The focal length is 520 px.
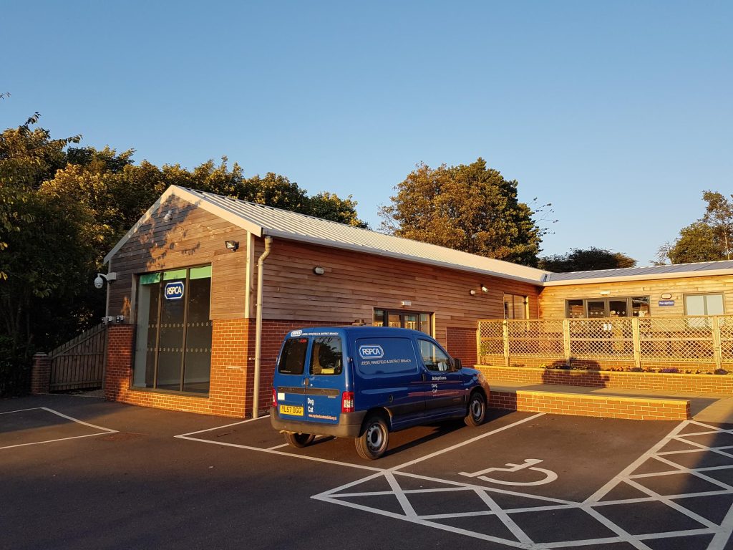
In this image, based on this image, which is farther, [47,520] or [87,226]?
[87,226]

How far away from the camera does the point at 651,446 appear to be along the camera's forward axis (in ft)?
25.2

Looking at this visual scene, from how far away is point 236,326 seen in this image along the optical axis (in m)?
11.0

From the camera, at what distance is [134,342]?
1353 centimetres

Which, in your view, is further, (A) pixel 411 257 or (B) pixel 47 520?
(A) pixel 411 257

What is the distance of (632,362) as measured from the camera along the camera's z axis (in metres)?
14.5

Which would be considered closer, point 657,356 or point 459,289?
point 657,356

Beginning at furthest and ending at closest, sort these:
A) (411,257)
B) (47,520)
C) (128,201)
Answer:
1. (128,201)
2. (411,257)
3. (47,520)

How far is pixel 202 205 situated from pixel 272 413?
6290mm

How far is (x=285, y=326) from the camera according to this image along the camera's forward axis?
450 inches

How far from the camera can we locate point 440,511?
5141mm

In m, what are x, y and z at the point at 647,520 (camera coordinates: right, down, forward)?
(2.57, 2.25, 4.78)

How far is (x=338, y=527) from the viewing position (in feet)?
15.6

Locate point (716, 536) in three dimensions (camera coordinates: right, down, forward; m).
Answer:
(2.95, 2.20, 4.40)

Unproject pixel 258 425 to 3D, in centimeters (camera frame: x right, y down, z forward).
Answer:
(-206, 285, 994)

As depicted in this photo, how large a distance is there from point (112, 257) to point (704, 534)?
576 inches

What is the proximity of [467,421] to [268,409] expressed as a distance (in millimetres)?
4272

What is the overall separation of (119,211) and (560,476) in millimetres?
22105

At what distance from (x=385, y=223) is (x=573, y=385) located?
29697 millimetres

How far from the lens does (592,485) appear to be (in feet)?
19.6

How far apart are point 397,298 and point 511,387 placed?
12.9 feet

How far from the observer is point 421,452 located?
7684mm

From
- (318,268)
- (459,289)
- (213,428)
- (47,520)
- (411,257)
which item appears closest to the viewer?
(47,520)
